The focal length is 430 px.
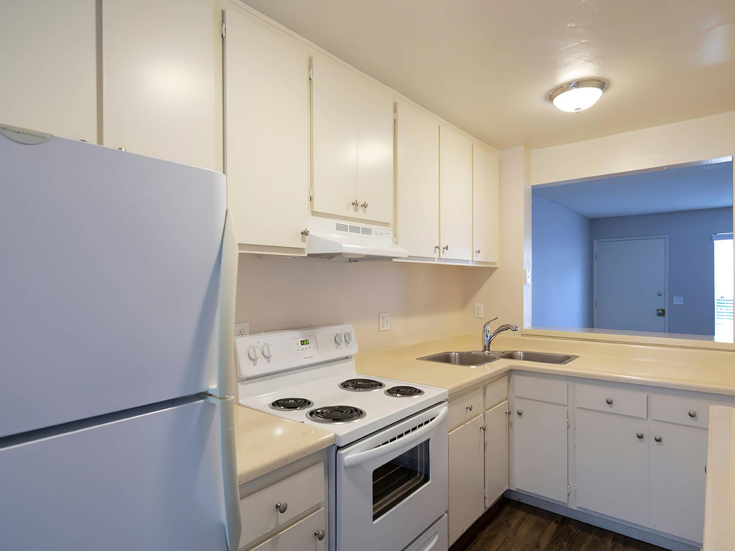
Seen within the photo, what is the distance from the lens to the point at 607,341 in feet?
9.35

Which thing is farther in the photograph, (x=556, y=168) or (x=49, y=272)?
(x=556, y=168)

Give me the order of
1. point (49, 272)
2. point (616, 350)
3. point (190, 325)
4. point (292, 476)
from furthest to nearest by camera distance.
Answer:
point (616, 350) > point (292, 476) > point (190, 325) > point (49, 272)

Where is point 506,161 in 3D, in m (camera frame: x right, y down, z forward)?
(1.06, -0.87, 3.30)

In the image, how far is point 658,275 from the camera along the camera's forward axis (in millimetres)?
6119

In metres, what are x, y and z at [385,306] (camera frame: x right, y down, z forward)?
(0.11, 0.19, 2.71)

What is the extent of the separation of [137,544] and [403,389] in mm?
1266

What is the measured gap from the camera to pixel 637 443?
2198mm

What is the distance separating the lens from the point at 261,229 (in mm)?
1554

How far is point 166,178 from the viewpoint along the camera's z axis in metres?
0.78

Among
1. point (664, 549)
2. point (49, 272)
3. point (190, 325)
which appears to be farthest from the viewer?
point (664, 549)

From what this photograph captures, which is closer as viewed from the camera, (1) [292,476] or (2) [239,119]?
(1) [292,476]

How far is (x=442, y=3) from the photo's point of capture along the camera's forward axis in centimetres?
159

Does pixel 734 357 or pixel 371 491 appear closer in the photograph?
pixel 371 491

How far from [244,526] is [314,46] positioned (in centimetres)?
177

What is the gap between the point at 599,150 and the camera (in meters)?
3.02

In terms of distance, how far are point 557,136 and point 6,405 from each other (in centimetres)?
324

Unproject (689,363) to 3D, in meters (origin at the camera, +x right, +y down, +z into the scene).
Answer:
(1.89, 0.52, 2.51)

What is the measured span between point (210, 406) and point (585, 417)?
7.19 ft

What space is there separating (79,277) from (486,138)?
2.88 meters

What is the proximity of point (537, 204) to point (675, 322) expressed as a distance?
2.96 m

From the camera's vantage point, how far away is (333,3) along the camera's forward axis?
1.59 metres

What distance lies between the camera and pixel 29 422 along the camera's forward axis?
2.05ft
